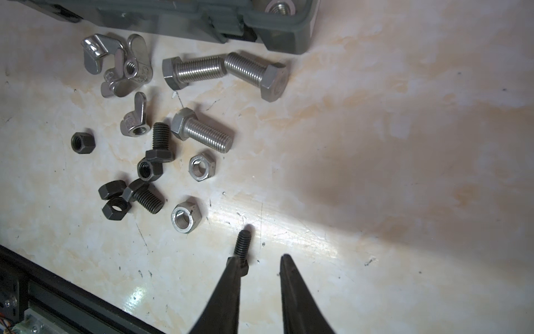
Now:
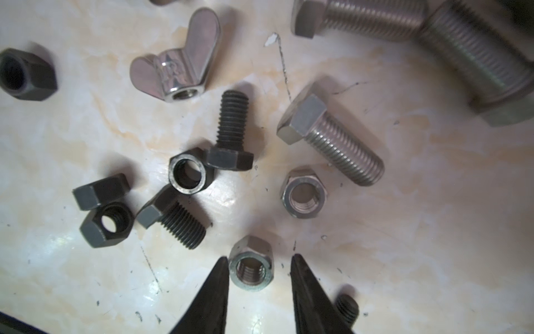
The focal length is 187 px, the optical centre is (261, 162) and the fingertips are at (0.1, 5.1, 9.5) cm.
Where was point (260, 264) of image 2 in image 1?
[187, 214]
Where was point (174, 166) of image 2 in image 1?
[139, 167]
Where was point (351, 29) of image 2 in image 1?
[198, 79]
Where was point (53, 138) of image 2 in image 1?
[95, 170]
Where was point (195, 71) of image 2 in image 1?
[138, 118]
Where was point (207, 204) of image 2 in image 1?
[163, 189]
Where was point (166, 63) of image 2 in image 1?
[127, 118]
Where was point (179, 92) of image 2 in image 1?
[134, 129]
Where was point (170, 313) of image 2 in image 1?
[156, 268]
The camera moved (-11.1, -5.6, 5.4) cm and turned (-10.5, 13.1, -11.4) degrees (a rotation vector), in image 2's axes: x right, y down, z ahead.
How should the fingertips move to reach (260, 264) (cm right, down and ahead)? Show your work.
Same point in image 1: (187, 214)
Lens distortion: small
Corrected for the turn = (187, 214) rotated by (10.5, -13.1, 11.4) degrees = (128, 161)
Shift in x = 128 - 260 = -132 px
Pixels from centre = 128 - 261 = -133 px
Depth = (focal length · move right - pixels from centre · move ahead) / shift = (187 · (-11.1) - (-133) · 5.4) / (-132) = (-2075.7 - (-718.2)) / (-132) = -1357.5 / (-132) = 10.3 cm
Right of the camera ≈ -0.1 cm
Down from the camera ≈ 5.2 cm
Offset = (right, down, depth) - fingertips = (-0.1, 5.2, 10.3) - (0.1, 5.1, 9.5) = (-0.2, 0.1, 0.8) cm
Between the fingers? maybe
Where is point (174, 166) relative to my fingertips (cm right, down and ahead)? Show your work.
Same point in image 1: (139, 167)
Lens distortion: small
Corrected for the turn = (139, 167) rotated by (10.5, -13.1, 11.4) degrees = (67, 95)
Shift in x = 67 - 174 = -107 px
Pixels from centre = 67 - 261 = -194 px
Depth = (focal length · move right - pixels from centre · move ahead) / shift = (187 · (-11.1) - (-194) · 5.4) / (-107) = (-2075.7 - (-1047.6)) / (-107) = -1028.1 / (-107) = 9.6 cm
Right of the camera = (x - centre x) · depth / focal length = (174 - 261) · 9.6 / 187 = -4.5 cm
Down from the camera = (y - centre y) · depth / focal length = (166 - 162) · 9.6 / 187 = 0.2 cm
Offset = (right, down, depth) - fingertips = (-4.5, 0.2, 9.6) - (0.1, 5.1, 9.5) = (-4.6, -4.9, 0.1) cm
Between the fingers? no
